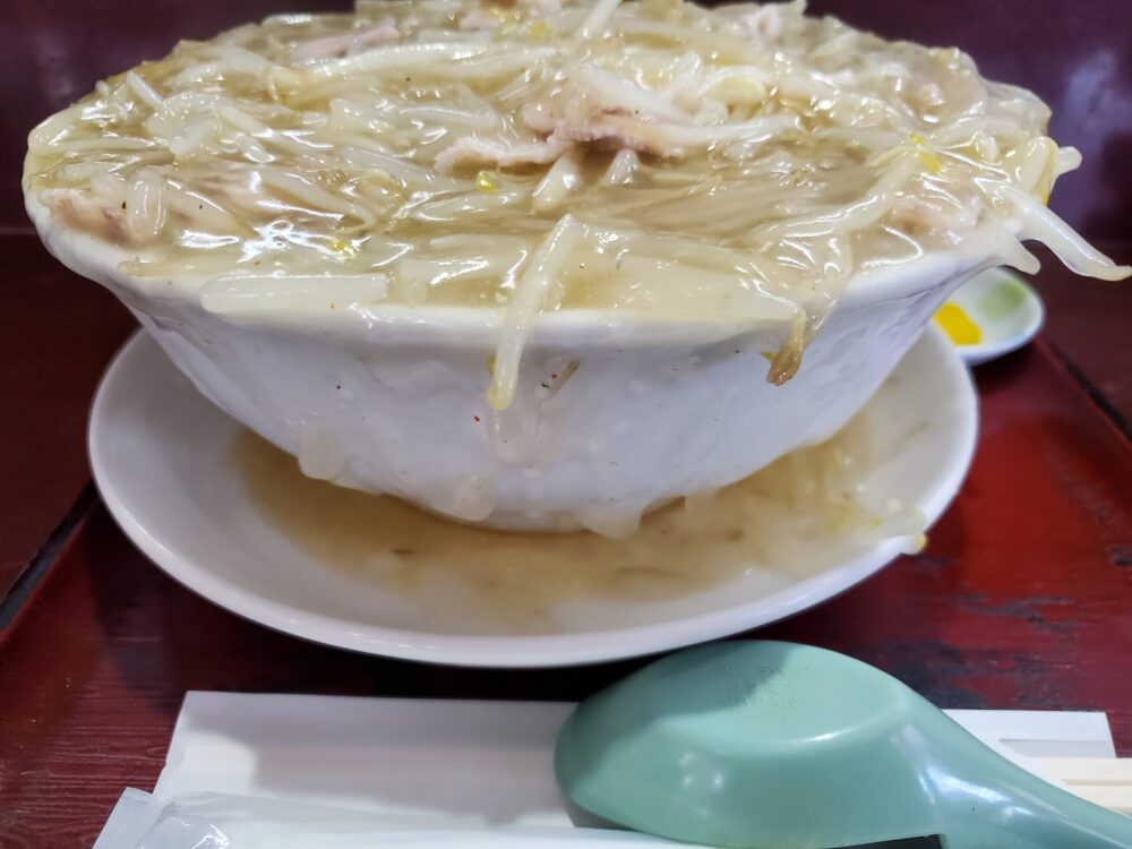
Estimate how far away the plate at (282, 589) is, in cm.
25.4
